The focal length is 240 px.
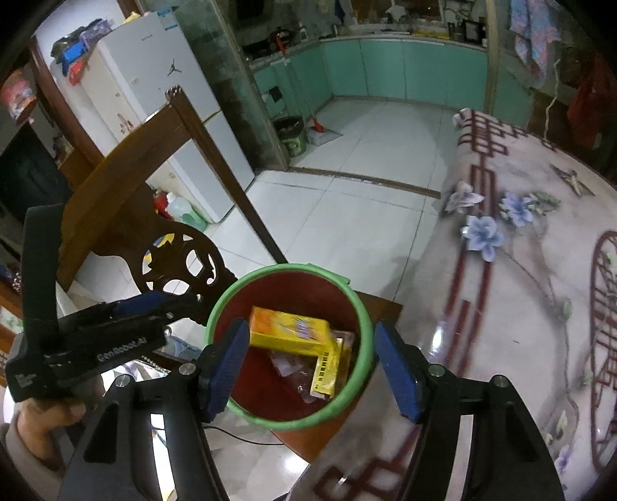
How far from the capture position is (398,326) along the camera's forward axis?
0.741ft

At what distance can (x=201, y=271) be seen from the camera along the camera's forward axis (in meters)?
0.41

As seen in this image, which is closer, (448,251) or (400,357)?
(400,357)

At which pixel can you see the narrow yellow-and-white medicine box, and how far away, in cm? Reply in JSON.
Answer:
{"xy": [328, 372], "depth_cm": 38.5}

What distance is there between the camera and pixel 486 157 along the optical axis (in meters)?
0.28

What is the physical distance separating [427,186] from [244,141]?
1284 mm

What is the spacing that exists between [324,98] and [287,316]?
2462 millimetres

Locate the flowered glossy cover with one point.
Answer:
(521,308)

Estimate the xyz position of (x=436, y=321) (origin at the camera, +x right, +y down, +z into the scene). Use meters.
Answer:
(0.116, 0.057, 0.191)

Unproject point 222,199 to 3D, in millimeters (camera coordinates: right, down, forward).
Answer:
(-568, -395, 1454)

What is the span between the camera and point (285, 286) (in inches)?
15.53

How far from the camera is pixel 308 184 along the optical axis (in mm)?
1462

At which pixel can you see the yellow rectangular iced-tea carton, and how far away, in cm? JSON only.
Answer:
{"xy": [289, 333], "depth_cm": 36.9}

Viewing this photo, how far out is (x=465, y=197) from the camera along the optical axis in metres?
0.25

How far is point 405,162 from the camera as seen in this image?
1.37 meters

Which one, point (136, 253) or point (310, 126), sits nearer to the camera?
point (136, 253)

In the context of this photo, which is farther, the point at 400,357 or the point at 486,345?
the point at 486,345

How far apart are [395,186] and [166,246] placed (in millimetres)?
1251

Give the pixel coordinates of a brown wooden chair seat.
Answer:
(380, 308)

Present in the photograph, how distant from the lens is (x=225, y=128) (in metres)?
1.27

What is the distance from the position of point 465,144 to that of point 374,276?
0.77 m
